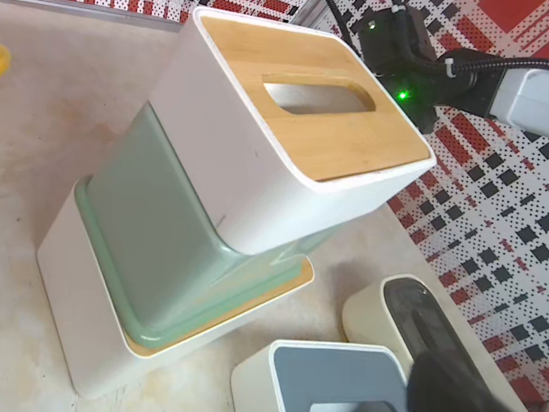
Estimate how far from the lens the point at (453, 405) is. 9.3 cm
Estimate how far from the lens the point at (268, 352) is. 41.1 cm
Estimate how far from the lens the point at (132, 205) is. 27.9 cm
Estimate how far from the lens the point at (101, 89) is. 51.9 cm
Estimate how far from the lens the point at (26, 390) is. 31.8 cm
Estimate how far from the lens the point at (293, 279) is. 41.8 cm
